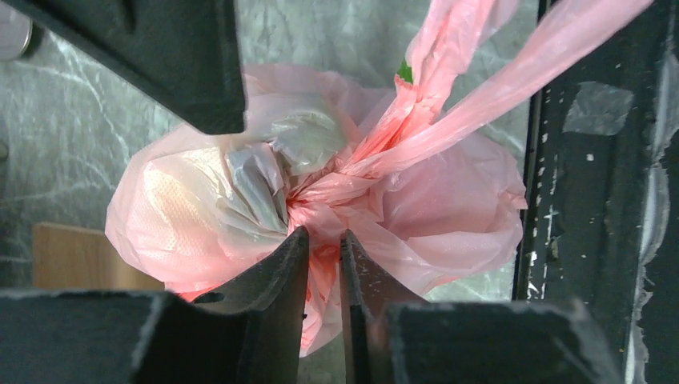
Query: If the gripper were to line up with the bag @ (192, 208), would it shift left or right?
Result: left
